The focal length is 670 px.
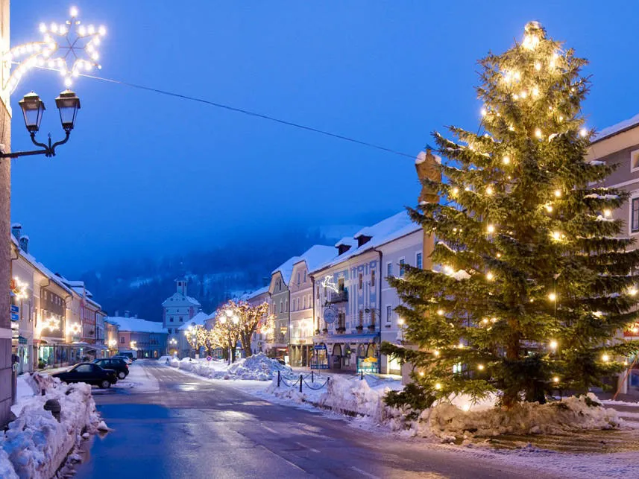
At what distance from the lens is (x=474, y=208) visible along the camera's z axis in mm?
16058

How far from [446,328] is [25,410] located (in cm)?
914

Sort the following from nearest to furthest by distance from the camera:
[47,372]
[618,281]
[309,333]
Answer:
1. [618,281]
2. [47,372]
3. [309,333]

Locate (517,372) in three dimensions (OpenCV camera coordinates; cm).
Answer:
(431, 288, 1458)

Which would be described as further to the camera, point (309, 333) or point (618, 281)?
point (309, 333)

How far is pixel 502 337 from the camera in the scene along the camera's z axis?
14933 millimetres

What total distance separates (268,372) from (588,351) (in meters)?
36.6

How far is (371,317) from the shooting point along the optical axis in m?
53.7

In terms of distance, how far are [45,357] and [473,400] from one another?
198ft

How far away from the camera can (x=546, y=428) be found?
1526 centimetres

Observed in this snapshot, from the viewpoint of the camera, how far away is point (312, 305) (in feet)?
233

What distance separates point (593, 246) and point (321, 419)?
9.58m

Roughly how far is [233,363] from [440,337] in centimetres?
4781

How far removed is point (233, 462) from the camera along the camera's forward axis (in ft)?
39.3

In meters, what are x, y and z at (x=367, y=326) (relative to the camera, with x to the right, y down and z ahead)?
(3.87, 7.08, 54.50)

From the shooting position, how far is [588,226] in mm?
15009

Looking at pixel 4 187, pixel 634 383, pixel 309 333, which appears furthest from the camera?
pixel 309 333

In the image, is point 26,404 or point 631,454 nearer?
point 631,454

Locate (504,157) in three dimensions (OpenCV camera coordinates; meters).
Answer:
(4.37, -1.94, 15.87)

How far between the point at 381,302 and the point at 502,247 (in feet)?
124

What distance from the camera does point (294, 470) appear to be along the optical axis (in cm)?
1120

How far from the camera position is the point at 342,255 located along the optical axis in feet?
206

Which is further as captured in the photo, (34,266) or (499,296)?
(34,266)
